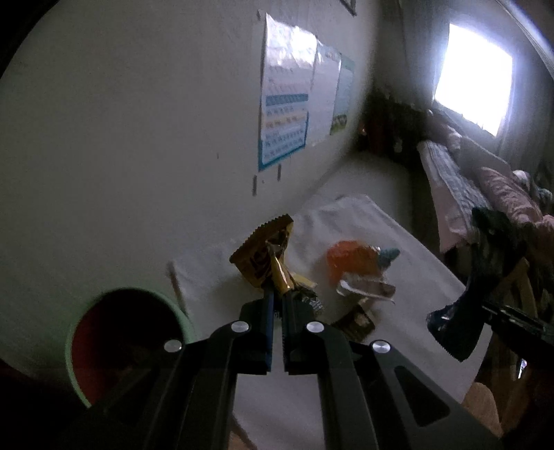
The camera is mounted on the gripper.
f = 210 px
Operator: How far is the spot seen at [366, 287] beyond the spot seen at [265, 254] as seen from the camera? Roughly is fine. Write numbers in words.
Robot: eighteen centimetres
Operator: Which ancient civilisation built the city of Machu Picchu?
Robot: The Inca civilisation.
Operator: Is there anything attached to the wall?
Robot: Yes, there is.
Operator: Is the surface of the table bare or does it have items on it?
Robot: The table has several items scattered on it.
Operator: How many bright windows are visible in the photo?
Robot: There is one bright window visible.
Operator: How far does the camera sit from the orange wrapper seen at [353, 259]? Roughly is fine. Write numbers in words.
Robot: thirty-six centimetres
